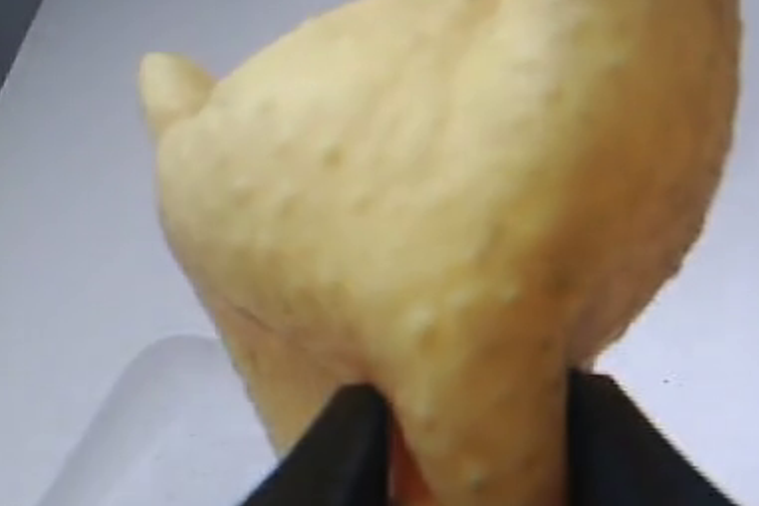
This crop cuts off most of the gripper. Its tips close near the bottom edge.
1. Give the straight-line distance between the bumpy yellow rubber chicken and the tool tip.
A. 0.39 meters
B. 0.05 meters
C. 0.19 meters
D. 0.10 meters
B
